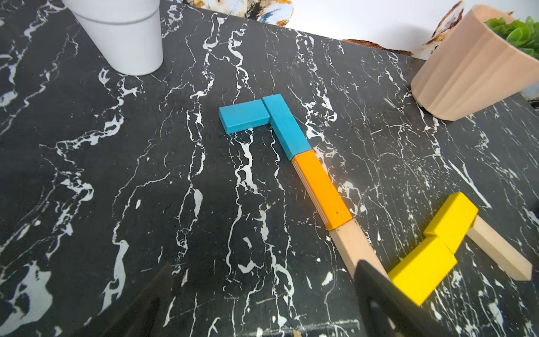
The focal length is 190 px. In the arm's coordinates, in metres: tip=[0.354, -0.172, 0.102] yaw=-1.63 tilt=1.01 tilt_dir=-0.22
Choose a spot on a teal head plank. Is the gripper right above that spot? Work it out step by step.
Teal head plank: at (292, 141)
Going straight down, the gripper lands at: (240, 274)
Error right in the image: about 0.056 m
Error up in the image: about 0.138 m
Image right, in the arm's axes = (cos(yaw), sin(yaw)) = (cos(-1.63), sin(-1.63)) = (-0.059, -0.998)
Image up, in the arm's axes = (-sin(yaw), cos(yaw)) = (0.998, -0.059)
Move = error right * image right + error up * image up = 0.056 * (-0.059, -0.998) + 0.138 * (0.998, -0.059) = (0.134, -0.064) m
Goal = tip + move = (0.354, -0.172) + (0.134, -0.064) = (0.488, -0.236) m
Length of the move = sqrt(0.134^2 + (-0.064)^2) = 0.148 m
Lined up (within 0.02 m)? 0.148 >= 0.02, so no
